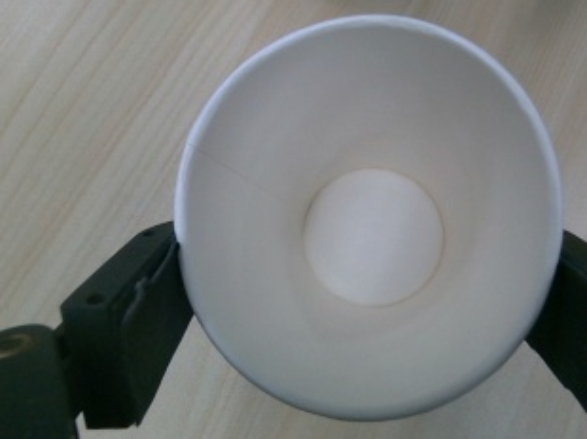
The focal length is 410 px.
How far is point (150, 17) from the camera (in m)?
0.20
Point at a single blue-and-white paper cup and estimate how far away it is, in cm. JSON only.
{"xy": [370, 216], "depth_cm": 10.9}
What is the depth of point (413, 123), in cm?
9.3
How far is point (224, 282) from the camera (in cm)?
8.5
